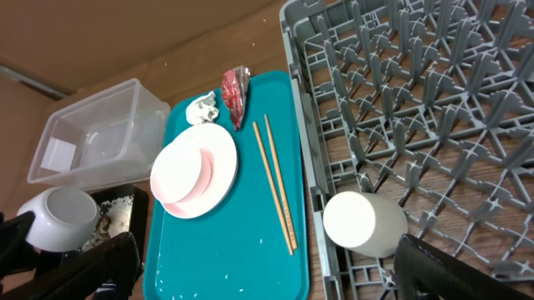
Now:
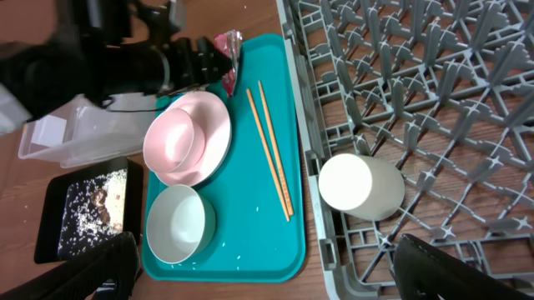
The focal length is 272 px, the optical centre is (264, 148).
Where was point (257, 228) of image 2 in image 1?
[260, 261]
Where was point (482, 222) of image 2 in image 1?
[486, 262]
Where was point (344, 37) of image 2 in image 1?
[347, 77]
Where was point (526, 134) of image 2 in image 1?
[524, 176]
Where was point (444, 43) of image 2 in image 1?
[442, 86]
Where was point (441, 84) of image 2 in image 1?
[441, 125]
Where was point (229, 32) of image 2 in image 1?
[237, 68]
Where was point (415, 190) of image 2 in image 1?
[418, 227]
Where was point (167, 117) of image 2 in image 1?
[174, 149]
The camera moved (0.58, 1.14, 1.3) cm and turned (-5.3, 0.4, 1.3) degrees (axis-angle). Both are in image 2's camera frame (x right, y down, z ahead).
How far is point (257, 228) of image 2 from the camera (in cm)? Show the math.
Same point in image 1: (260, 261)
Lens distortion: small
With the camera's turn undone = (260, 261) rotated by (5.3, -0.4, -1.3) degrees = (260, 233)
Parallax in y = 233 − 228 = 5 px, too small to triangulate
Estimated depth ≈ 40.7 cm
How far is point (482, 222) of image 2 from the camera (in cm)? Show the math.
Same point in image 1: (486, 262)
Lens distortion: small
With the camera's turn undone = (486, 262) rotated by (5.3, -0.4, -1.3) degrees = (478, 228)
Parallax in y = 228 − 222 = 6 px, too small to triangulate
Estimated depth ≈ 28.2 cm
